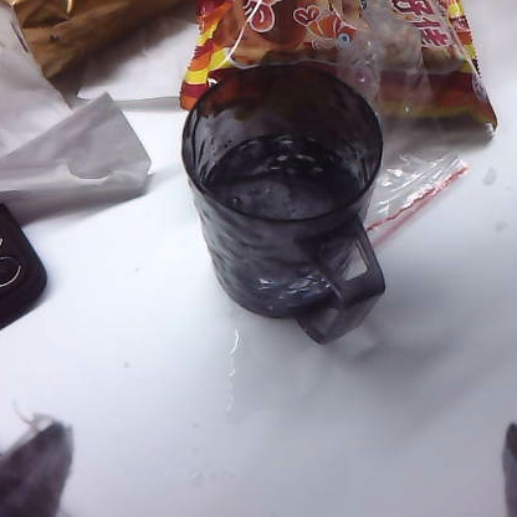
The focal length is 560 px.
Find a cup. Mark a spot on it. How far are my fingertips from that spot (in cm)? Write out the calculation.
Where the fingertips would meet: pixel (279, 446), depth ~ 9.5 cm
Cup: pixel (281, 150), depth ~ 26.8 cm
Ahead = object depth - fingertip depth = 26.8 - 9.5 = 17.3 cm
Right of the fingertips ~ -1.6 cm
Down from the fingertips ~ -7.1 cm
Total distance = sqrt(ahead**2 + right**2 + down**2) = sqrt(17.3**2 + (-1.6)**2 + (-7.1)**2) = 18.8 cm
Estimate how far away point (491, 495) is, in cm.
24.5
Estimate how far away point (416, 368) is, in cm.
27.0
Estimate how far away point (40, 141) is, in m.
0.271
